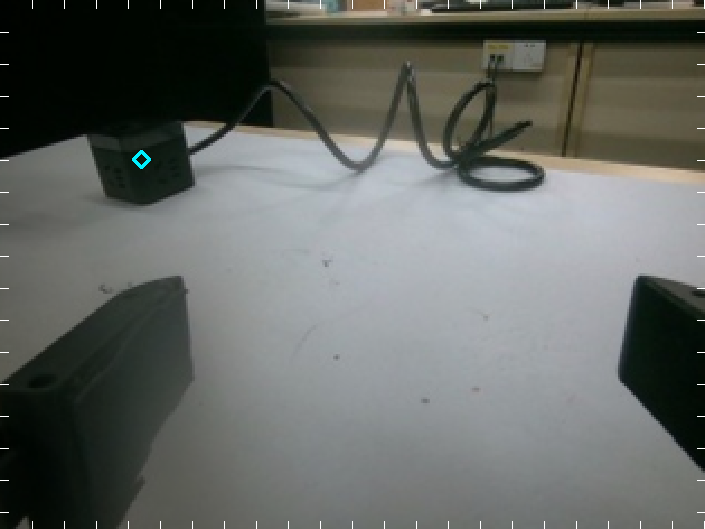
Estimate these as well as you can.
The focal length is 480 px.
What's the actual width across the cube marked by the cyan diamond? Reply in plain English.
About 7.4 cm across.
